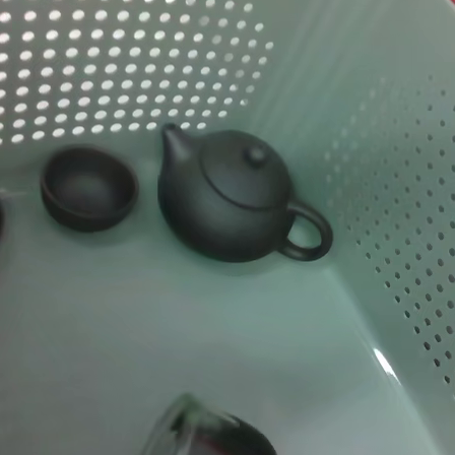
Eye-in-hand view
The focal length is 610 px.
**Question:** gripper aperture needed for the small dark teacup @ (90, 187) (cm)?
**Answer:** Just about 4.9 centimeters.

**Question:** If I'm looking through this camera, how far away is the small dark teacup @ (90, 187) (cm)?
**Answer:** Maybe 32.2 centimeters.

